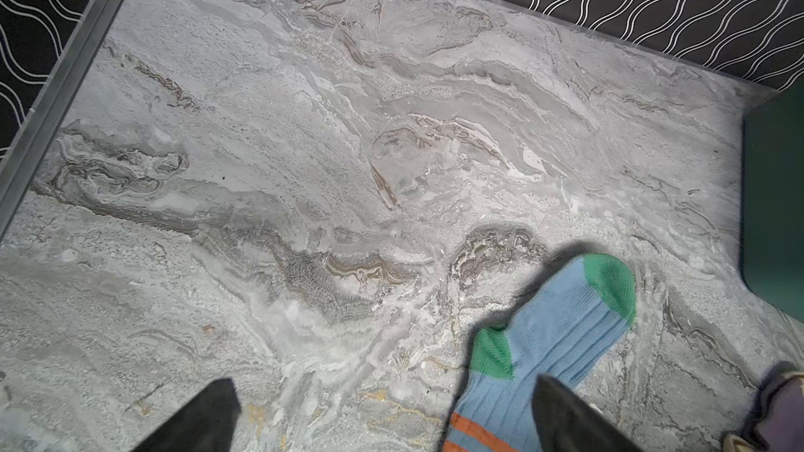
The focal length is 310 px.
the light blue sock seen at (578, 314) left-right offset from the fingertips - right 0.198 metres
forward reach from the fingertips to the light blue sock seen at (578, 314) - 0.182 metres
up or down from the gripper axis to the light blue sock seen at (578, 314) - down
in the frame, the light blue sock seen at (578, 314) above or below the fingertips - above
